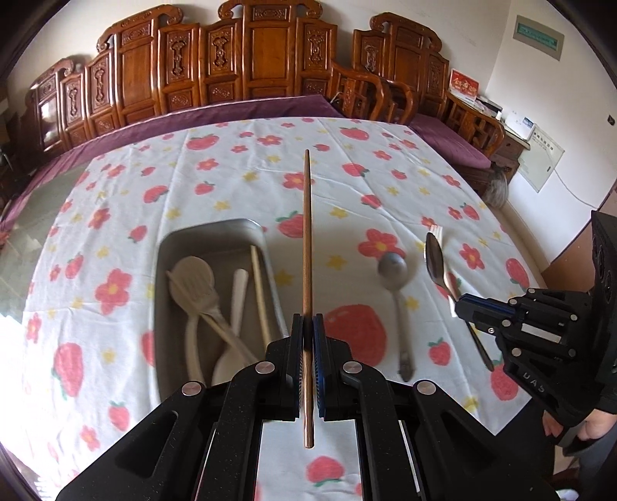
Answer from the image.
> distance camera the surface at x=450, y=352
Approximately 24.5cm.
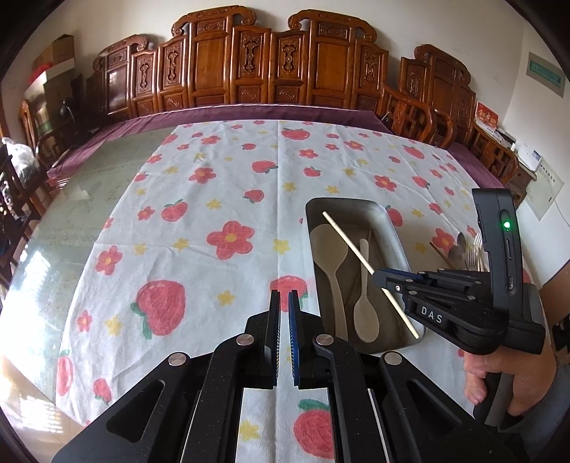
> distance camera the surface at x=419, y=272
Approximately 18.8cm.
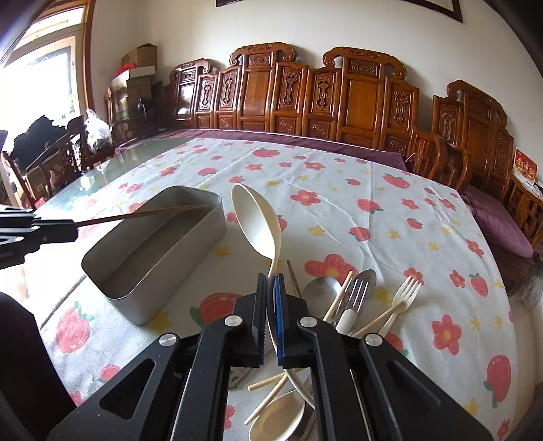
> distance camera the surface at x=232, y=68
Approximately 120.2cm.
